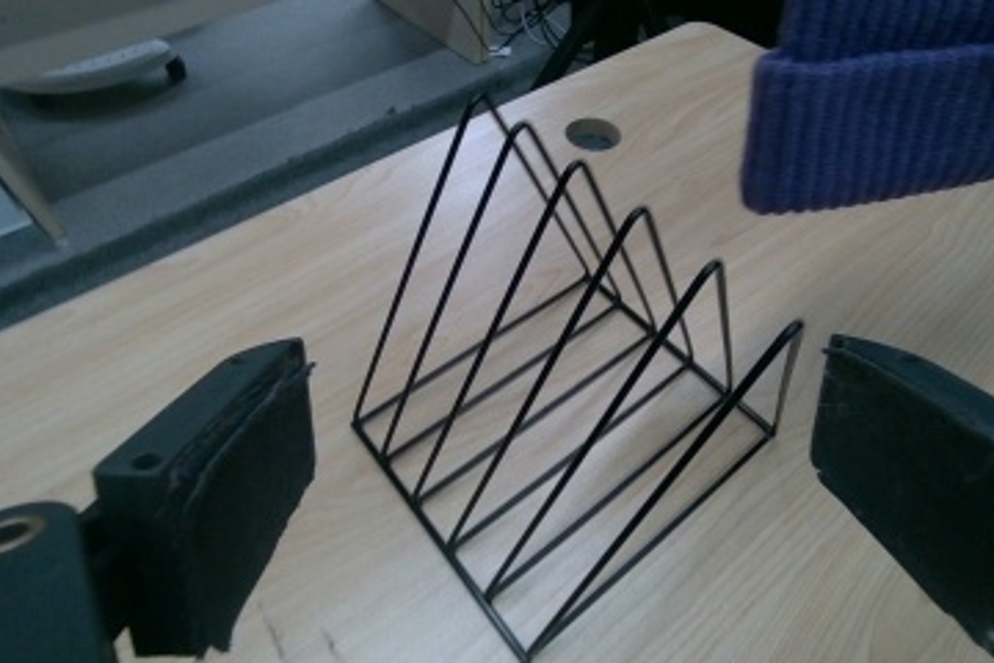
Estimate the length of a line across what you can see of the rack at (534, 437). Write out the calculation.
Real span ~ 23.0 cm
Opposite edges: (395, 296), (692, 512)
Span in the image = sqrt((692 - 395)**2 + (512 - 296)**2) = 367 px
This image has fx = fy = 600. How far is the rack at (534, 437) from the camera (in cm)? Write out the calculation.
Depth = focal length * real span / span in the image = 600 * 23.0 / 367 = 37.6 cm
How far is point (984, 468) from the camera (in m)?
0.064
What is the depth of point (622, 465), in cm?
33.8
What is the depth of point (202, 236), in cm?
126.2
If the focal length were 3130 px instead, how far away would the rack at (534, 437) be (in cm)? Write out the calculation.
Depth = focal length * real span / span in the image = 3130 * 23.0 / 367 = 196.2 cm
